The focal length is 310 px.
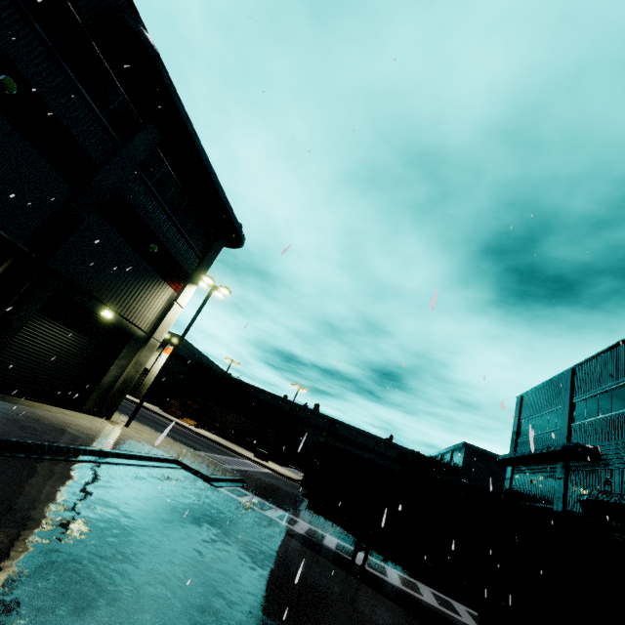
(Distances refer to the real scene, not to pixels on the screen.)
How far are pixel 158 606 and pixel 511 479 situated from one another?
3004 cm

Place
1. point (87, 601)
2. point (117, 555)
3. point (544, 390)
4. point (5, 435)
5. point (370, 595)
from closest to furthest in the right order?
point (87, 601) < point (117, 555) < point (5, 435) < point (370, 595) < point (544, 390)

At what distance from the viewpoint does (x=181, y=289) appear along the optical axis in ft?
64.7

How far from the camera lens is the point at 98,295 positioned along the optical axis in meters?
14.8

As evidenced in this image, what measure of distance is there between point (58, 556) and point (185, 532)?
3.56 metres

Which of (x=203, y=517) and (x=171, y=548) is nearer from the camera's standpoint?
(x=171, y=548)

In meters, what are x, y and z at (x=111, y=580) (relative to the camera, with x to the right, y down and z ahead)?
(-3.13, 4.18, 4.88)

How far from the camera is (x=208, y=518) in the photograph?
9.74 metres

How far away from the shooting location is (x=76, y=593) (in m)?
4.29

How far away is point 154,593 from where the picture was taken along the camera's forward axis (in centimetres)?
504

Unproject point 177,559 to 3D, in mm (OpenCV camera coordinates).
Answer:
(-2779, 5067, 6422)

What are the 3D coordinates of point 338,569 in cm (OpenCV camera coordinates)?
(87, 866, 1052)

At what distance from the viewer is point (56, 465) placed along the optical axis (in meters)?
8.40

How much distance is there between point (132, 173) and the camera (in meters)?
14.6

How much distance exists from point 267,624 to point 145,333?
15901 millimetres

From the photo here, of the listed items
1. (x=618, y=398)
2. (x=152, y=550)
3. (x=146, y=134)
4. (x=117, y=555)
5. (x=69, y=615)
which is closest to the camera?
(x=69, y=615)

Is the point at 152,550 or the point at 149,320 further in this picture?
the point at 149,320

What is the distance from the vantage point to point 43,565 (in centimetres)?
452

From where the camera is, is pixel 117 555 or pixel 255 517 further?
pixel 255 517

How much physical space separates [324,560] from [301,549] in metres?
0.90

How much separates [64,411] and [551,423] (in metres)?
30.5

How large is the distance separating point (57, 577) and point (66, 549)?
84 cm

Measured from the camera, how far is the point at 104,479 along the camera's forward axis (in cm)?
892
